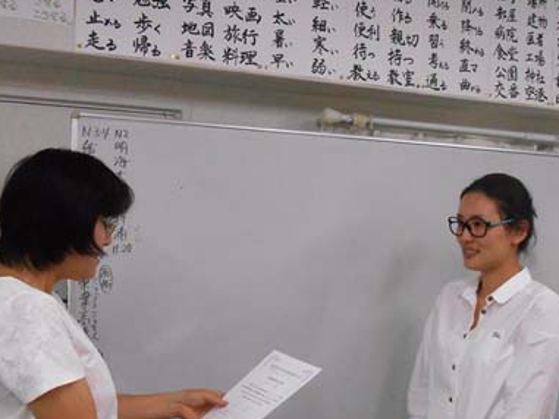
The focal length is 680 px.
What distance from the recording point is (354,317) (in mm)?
2116

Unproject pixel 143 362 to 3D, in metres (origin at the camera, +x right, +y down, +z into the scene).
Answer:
(-0.38, 0.43, 1.87)

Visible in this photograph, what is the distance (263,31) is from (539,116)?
1.27m

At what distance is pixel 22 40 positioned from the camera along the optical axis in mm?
1906

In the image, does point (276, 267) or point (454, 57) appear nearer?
point (276, 267)

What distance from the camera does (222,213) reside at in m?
1.98

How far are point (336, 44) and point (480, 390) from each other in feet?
3.92

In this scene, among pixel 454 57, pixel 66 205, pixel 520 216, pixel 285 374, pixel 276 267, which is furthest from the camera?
pixel 454 57

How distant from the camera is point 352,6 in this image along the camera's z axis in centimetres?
229

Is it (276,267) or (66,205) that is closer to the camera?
(66,205)

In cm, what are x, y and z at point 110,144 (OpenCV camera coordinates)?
(-45, -17, 186)

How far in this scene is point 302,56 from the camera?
87.2 inches

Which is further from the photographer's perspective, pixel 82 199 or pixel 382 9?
pixel 382 9

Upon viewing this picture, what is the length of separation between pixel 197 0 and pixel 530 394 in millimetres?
1435

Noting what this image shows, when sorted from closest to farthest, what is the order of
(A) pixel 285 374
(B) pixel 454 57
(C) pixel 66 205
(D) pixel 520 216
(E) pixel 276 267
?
(C) pixel 66 205
(A) pixel 285 374
(D) pixel 520 216
(E) pixel 276 267
(B) pixel 454 57

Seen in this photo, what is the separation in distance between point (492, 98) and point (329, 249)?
898 millimetres

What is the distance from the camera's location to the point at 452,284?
1855 mm

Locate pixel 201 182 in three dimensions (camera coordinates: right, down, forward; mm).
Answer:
(-222, -76, 1958)

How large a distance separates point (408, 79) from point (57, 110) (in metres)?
1.16

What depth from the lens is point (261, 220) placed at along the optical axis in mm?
2025

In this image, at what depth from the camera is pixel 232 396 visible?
1362mm

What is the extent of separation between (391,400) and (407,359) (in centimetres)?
14

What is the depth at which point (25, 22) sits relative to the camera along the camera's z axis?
6.27 feet
